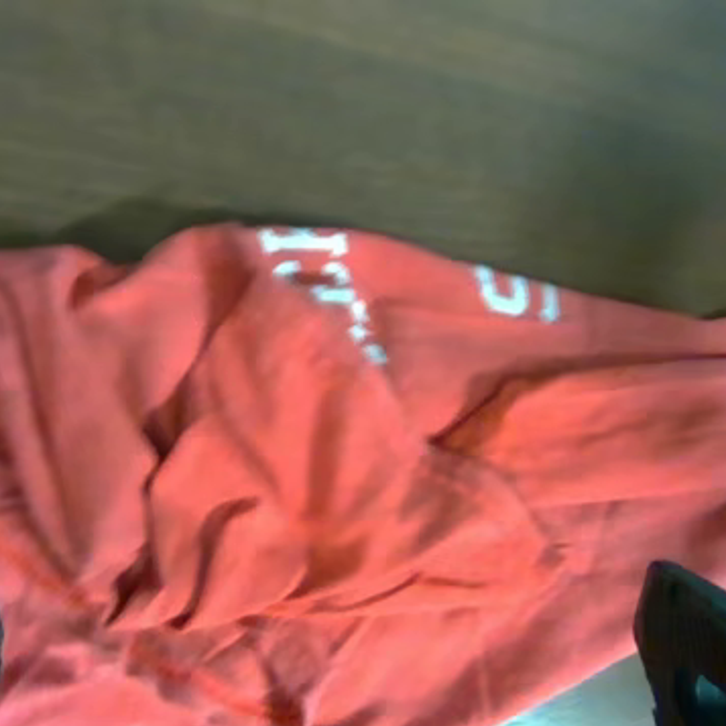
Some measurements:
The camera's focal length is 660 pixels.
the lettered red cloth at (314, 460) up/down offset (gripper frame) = 68 mm down
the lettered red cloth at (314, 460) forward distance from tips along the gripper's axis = 137 mm
